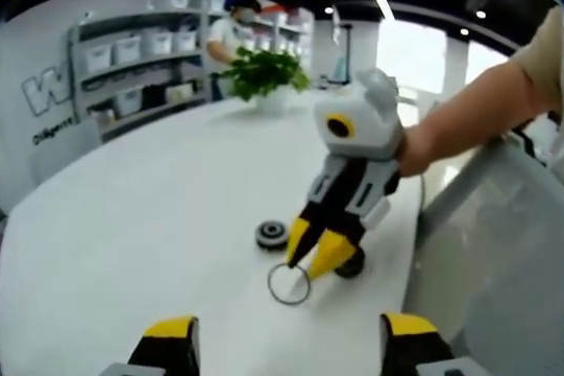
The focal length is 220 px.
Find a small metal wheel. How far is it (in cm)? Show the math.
Pixel: (271, 232)
Opposite edges: (272, 220), (272, 250)
Size in pixels = 250 − 220 = 30 px
Actual size ≈ 3.8 cm
Depth = focal length × actual size / size in pixels = 220 × 3.8 / 30 = 27.9 cm
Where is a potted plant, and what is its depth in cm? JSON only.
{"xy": [262, 75], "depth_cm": 72.8}
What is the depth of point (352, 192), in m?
0.231
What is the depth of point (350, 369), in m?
0.155
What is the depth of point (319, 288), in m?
0.226
